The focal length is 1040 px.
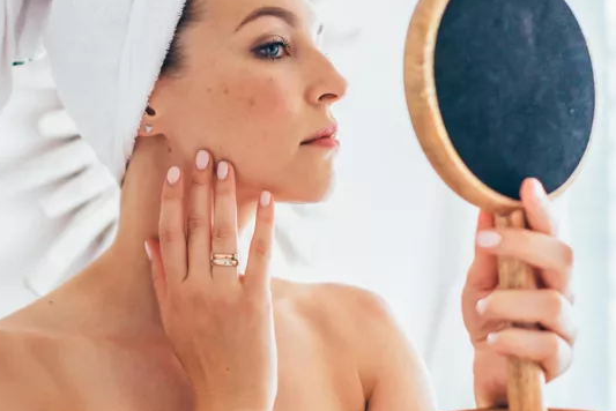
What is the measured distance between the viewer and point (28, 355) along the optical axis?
922 millimetres

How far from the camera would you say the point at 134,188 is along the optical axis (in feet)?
3.22

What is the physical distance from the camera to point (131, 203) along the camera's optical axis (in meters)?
0.98

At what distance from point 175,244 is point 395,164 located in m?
0.84

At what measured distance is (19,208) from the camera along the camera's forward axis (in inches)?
42.4

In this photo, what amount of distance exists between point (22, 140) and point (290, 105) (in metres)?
0.33

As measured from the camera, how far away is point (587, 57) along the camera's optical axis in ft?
2.16

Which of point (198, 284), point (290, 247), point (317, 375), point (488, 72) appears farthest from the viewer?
point (290, 247)

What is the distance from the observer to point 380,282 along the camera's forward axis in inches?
63.5

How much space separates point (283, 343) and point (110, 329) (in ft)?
0.61

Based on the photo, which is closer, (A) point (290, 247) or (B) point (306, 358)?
(B) point (306, 358)

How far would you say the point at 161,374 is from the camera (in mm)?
964

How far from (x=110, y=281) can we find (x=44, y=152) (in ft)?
0.66

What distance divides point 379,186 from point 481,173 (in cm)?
101

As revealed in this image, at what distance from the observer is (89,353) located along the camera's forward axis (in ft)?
3.11

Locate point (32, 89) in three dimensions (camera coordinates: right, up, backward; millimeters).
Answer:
(-287, 122, -1097)

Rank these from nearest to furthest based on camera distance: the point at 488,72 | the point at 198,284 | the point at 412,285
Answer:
1. the point at 488,72
2. the point at 198,284
3. the point at 412,285

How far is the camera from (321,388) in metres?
1.05

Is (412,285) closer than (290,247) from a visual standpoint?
No

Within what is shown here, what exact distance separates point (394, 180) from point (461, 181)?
3.44 feet

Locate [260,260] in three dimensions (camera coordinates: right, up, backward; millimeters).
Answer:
(-39, -45, -861)

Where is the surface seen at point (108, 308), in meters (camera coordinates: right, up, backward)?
(-0.19, -0.10, -0.97)

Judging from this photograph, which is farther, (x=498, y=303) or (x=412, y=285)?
(x=412, y=285)
